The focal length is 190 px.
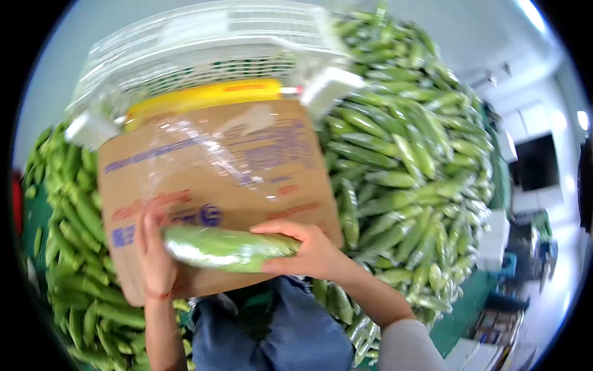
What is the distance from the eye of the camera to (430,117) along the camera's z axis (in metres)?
0.597

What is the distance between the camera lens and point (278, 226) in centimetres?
23.6

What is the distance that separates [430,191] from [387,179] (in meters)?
0.195

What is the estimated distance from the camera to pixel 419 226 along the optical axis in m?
0.602

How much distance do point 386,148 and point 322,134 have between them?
24.2cm

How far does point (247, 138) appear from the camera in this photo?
0.338m

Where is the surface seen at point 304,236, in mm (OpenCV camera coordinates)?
(1, 64, 236)

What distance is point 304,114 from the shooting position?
384 mm

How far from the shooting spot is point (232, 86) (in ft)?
1.269

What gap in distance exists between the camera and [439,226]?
594mm

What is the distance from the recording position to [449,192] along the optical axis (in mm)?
607

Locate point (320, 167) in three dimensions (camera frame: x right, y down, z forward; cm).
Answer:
(3.6, -3.8, 39.1)

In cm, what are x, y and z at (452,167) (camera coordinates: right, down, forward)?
(59.6, -7.1, 58.5)

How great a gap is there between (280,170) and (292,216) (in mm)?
89

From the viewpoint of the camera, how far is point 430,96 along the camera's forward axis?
0.594 metres

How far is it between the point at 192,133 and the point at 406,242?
72.1cm

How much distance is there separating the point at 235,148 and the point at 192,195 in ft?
0.369

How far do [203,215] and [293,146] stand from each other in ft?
0.706
